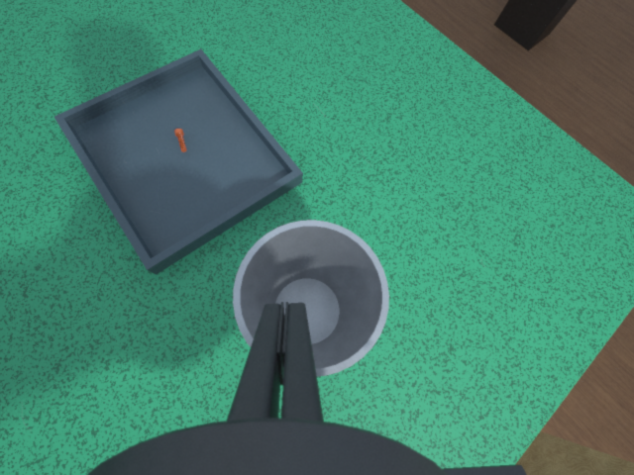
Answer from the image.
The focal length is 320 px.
Prompt: Gripper aimed at the bolt, within 4 cm? Reply YES or NO.
Response: NO

Prompt: What's the distance between the gripper's fingertips and the tray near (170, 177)? Give it in centimeters.
Response: Straight-line range from the fingertips to the tray: 16.4 cm.

Prompt: Would a 10 cm advance of the TCP along its approach vector fall short of the cup? Reply YES or NO.
Response: NO

